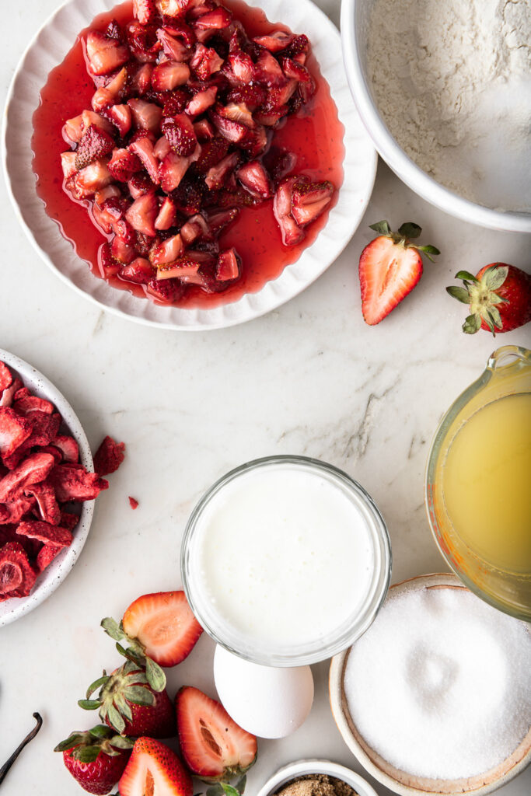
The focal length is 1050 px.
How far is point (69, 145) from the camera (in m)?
0.466
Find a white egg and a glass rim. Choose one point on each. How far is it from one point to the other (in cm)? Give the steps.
White egg: pixel (263, 694), depth ~ 45.4 cm
Glass rim: pixel (375, 584), depth ~ 44.8 cm
Offset in the image plane ~ 6.8 cm
Depth offset = 45.4 - 44.8 = 0.6 cm
Straight-line distance = sqrt(offset in the image plane**2 + depth offset**2) = sqrt(6.8**2 + 0.6**2) = 6.8 cm
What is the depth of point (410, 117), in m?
0.429
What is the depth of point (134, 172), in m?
0.454
